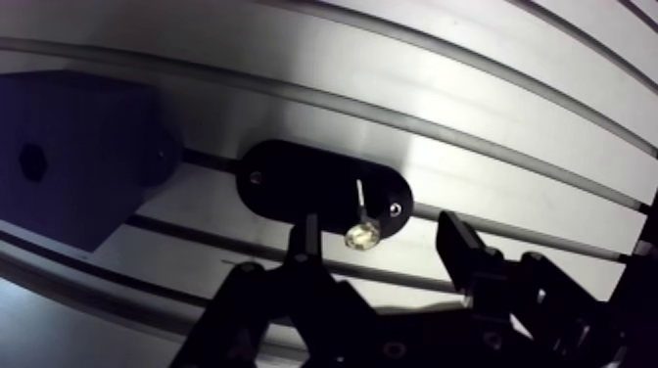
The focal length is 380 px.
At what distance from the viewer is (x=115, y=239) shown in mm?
227

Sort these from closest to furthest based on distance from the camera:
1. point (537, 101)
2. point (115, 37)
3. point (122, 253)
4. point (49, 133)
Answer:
point (49, 133), point (115, 37), point (537, 101), point (122, 253)

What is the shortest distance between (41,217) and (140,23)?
0.12 metres

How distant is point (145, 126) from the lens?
19.1cm

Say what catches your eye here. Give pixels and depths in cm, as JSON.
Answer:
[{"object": "black oval holder", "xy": [293, 186], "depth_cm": 20.9}, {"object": "hex-recess block", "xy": [77, 166], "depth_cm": 14.0}]

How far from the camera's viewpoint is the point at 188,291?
0.24m

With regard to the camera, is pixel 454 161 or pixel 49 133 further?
pixel 454 161

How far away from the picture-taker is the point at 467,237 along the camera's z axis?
145 mm

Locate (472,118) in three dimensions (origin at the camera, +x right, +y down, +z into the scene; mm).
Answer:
(96, -42, 212)

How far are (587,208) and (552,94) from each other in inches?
3.75

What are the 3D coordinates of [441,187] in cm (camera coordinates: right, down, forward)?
(7.8, 0.0, 22.4)

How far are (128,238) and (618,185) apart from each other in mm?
370

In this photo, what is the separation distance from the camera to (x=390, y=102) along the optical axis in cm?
20.7

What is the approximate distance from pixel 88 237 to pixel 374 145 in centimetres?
16.0

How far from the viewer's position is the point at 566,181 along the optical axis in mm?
235

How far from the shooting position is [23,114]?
13.2cm

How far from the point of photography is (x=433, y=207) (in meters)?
0.23

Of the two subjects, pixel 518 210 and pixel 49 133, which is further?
pixel 518 210
